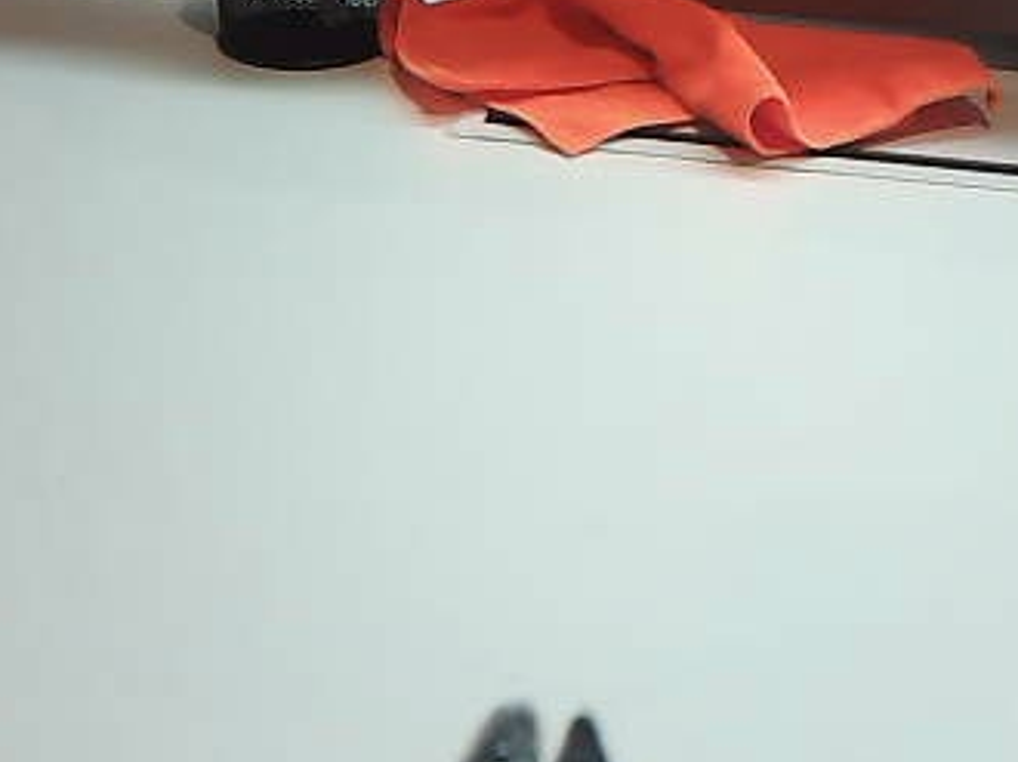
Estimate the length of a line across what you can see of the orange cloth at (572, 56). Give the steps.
True size ≈ 25.4 cm
Endpoints: (380, 16), (893, 125)
Size in the image = √((893 − 380)² + (125 − 16)²) = 524 px
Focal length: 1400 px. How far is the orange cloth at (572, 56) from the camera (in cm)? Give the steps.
Distance = focal length × true size ÷ size in the image = 1400 × 25.4 ÷ 524 = 67.9 cm
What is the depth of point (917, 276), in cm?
51.7
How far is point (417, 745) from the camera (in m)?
0.308
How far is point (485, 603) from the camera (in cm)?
35.0
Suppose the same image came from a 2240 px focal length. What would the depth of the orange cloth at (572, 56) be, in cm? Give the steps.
Distance = focal length × true size ÷ size in the image = 2240 × 25.4 ÷ 524 = 108.6 cm
